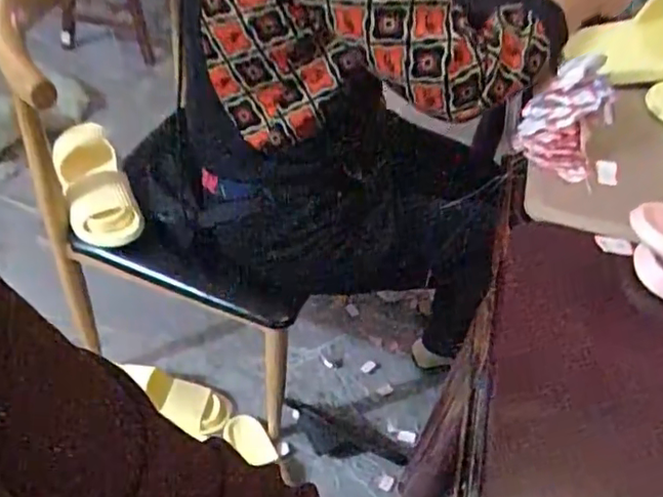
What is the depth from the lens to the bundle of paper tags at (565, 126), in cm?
65.3
